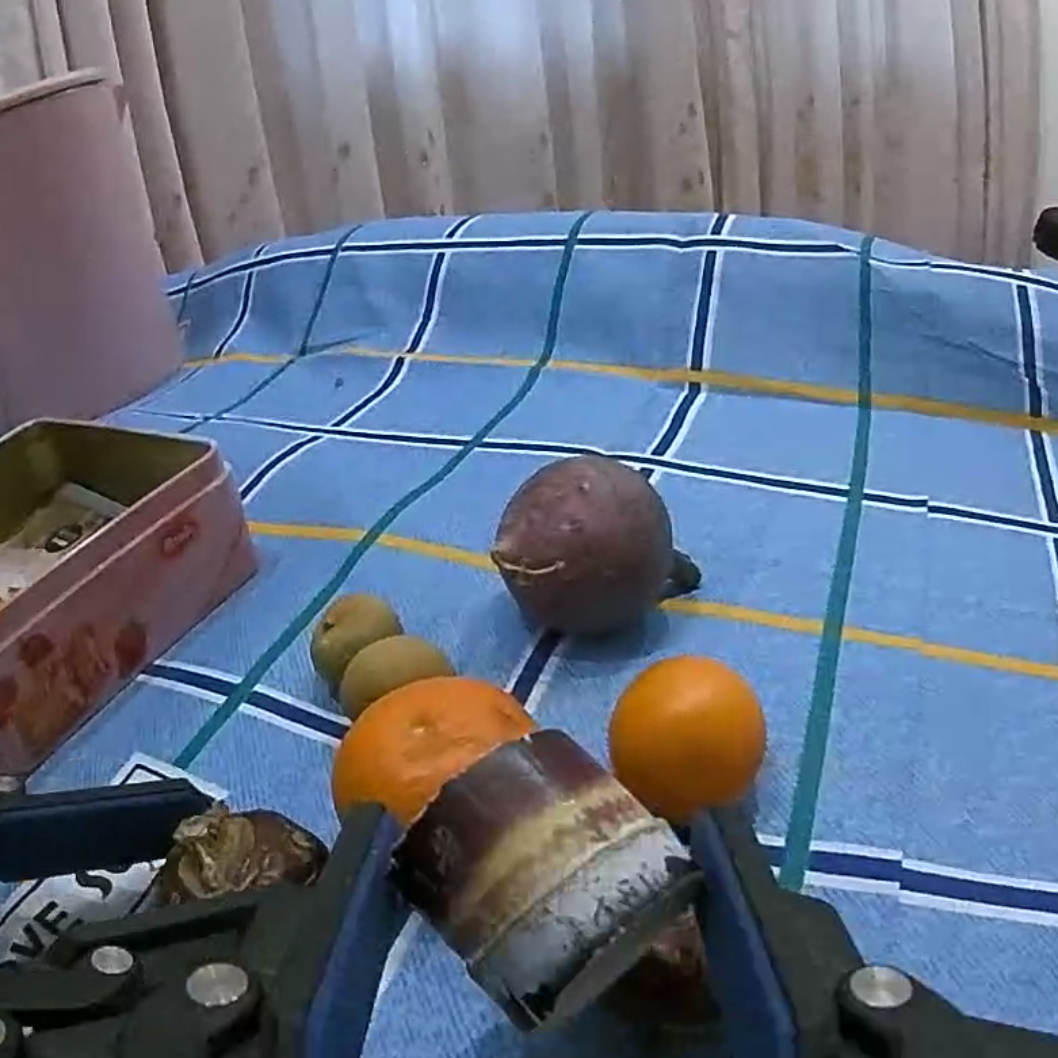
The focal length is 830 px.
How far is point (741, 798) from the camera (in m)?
0.183
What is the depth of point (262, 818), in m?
0.165
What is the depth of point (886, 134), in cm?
158.2
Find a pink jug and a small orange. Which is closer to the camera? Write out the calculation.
Pink jug: pixel (38, 187), depth ≈ 36.9 cm
Small orange: pixel (684, 732), depth ≈ 17.1 cm
Comparison: 17.1 < 36.9
Answer: small orange
